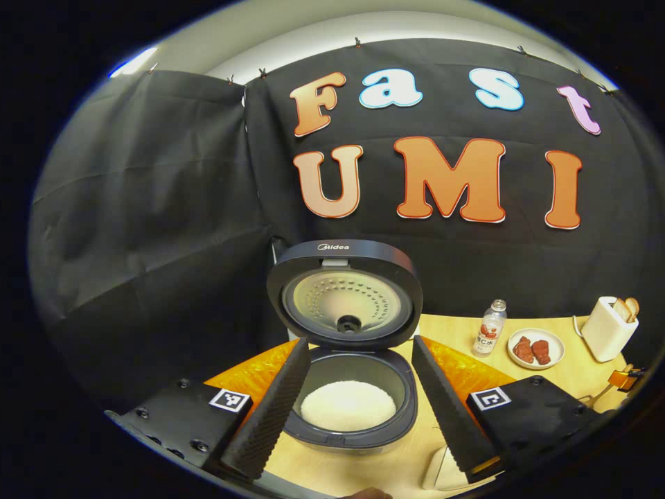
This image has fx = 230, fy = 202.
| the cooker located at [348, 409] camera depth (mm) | 325 |
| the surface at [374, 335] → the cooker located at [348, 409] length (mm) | 190 |
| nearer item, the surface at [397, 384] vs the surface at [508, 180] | surface at [397, 384] |
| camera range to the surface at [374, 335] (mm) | 366 |
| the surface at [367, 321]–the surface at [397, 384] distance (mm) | 146 |
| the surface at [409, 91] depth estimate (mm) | 539 |
